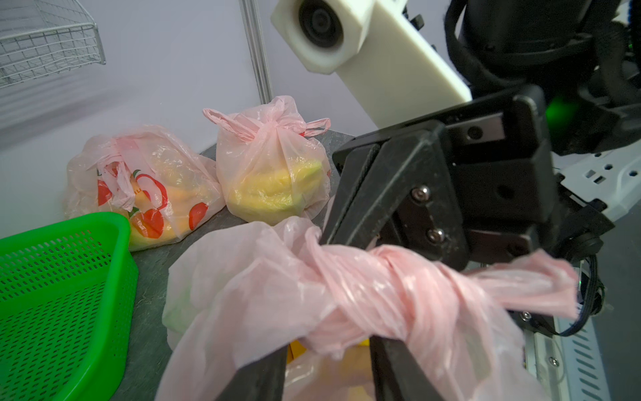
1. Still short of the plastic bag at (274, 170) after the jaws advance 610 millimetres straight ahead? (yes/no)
no
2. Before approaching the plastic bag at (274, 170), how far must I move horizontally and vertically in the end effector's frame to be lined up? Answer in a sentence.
The in-plane displacement from the gripper axis to the plastic bag at (274, 170) amounts to 83 millimetres left and 49 millimetres down.
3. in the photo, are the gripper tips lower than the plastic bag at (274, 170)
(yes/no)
Yes.
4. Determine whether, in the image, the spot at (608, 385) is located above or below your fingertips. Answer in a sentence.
The spot at (608, 385) appears below the fingertips in the image.
